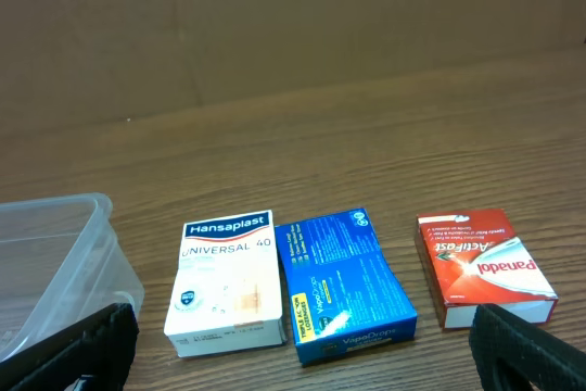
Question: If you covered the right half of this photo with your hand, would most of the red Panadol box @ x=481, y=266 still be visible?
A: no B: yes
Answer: A

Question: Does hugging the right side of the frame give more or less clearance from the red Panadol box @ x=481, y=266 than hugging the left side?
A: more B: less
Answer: B

